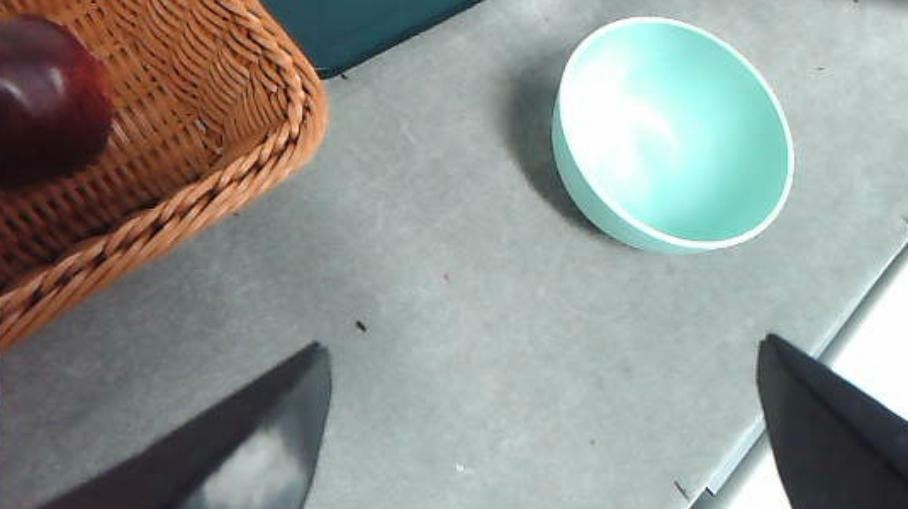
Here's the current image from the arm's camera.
**Question:** side-to-side offset of the red apple from fingertips
Answer in a sentence.
**Answer:** To be in line with the red apple, the fingertips should slide 6.6 inches to the left.

**Question:** Find the distance between the red apple and the camera. Answer in a sentence.
**Answer:** From where the picture was taken, the red apple is about 10.2 inches away.

**Question:** Sideways move to line up with the basket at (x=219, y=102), please. Answer in a sentence.
**Answer:** Taken left-right from the claw, the basket is located 5.4 inches to the left.

**Question:** Compute the distance along the gripper's forward axis from the finger tips to the basket. Answer in a sentence.
**Answer:** The remaining forward travel before the fingers are even with the basket is 8.1 inches.

**Question:** Is the red apple higher or lower than the gripper's aim point in the wrist camera, and by what distance? Answer in a sentence.
**Answer:** Relative to where the jaws point in the wrist view, the red apple is 0.3 inches up.

